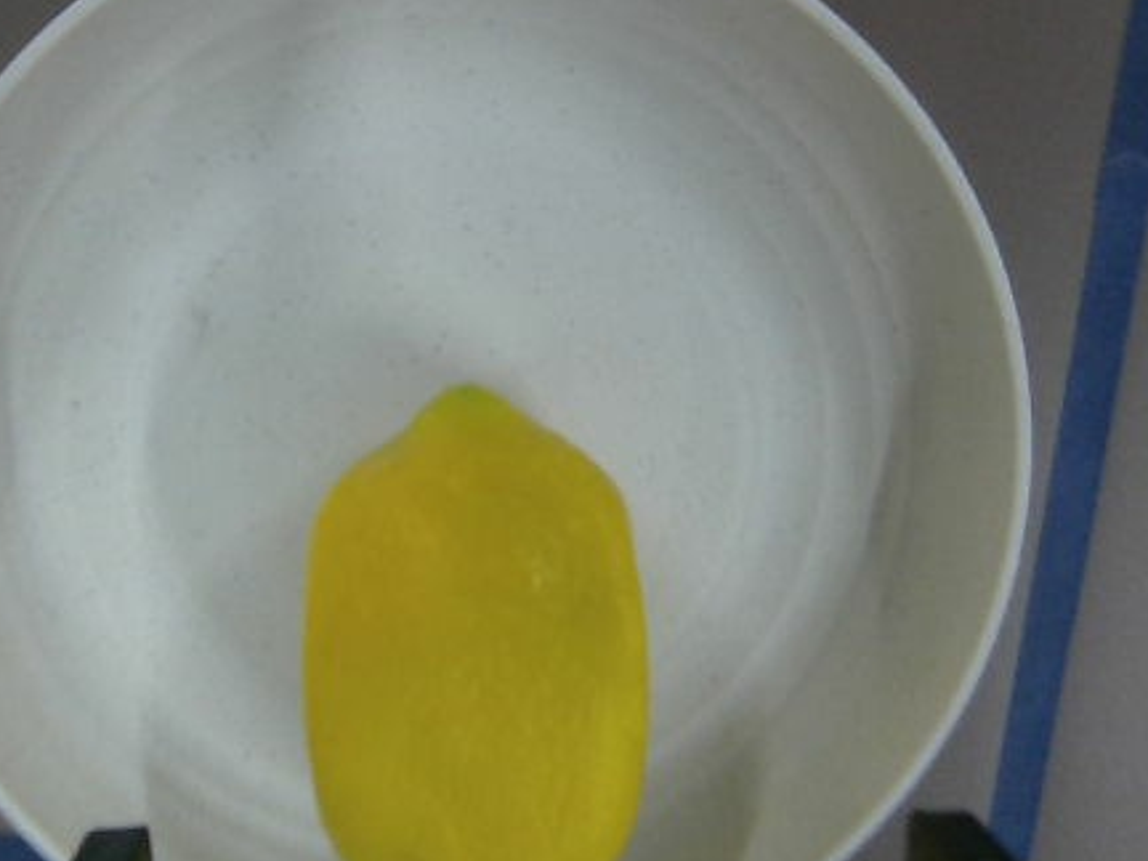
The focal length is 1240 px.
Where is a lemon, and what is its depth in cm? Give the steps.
Position in the image: (474, 668)
Edges: (304, 668), (647, 668)
Size in pixels = 647 - 304 = 343 px
True size: about 5.3 cm
Distance from the camera = focal length * true size / size in pixels = 1240 * 5.3 / 343 = 19.2 cm
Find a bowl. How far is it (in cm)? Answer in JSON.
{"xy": [391, 136], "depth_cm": 22.1}
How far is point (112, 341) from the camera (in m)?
0.228
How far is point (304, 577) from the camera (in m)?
0.237
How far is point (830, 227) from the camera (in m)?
0.218
